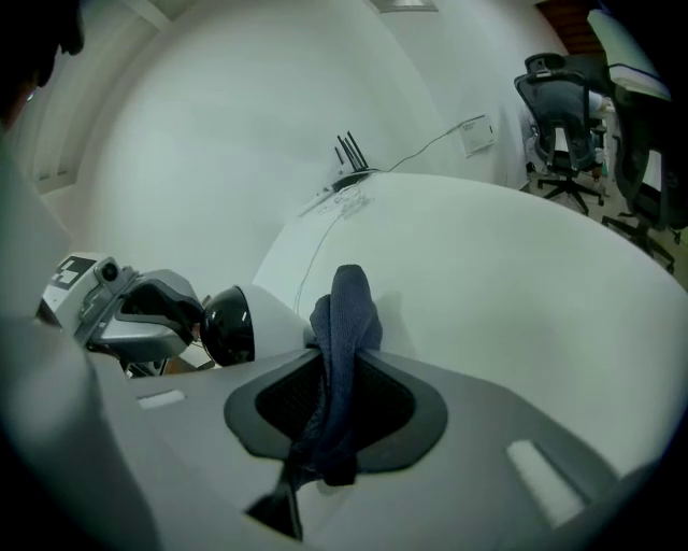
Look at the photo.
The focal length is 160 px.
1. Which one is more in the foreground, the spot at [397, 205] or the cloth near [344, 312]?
the cloth near [344, 312]
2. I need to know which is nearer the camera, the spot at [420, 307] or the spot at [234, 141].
the spot at [420, 307]
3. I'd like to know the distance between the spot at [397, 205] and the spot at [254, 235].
38.3 inches
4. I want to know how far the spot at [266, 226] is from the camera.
38.6 inches
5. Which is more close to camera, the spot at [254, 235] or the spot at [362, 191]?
the spot at [362, 191]
